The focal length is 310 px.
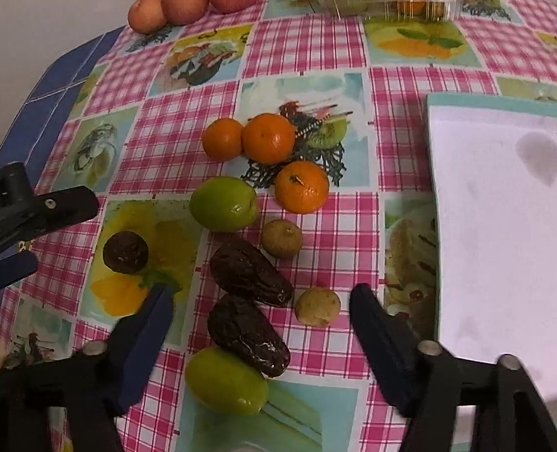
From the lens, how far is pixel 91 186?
0.276 m

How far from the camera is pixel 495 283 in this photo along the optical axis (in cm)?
15.5

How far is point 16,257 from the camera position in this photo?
155 millimetres

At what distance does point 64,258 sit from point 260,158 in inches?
8.81

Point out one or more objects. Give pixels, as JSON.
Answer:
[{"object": "white tray", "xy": [542, 226]}]

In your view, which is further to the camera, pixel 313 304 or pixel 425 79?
pixel 425 79

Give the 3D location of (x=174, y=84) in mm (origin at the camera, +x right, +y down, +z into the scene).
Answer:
(-115, -158, 298)

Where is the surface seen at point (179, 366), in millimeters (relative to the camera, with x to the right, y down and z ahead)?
(-67, 99, 187)

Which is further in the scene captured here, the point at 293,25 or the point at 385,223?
the point at 293,25

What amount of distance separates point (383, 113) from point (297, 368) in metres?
0.199

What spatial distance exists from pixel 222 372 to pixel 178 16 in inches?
17.37

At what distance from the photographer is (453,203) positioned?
181 millimetres

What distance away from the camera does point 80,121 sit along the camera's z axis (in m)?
0.334

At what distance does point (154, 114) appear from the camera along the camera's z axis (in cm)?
29.2

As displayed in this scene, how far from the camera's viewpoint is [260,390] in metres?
0.150

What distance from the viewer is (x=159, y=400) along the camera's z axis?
0.179 meters

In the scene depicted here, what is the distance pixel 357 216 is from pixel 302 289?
6.1 cm

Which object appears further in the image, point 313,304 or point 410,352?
point 313,304
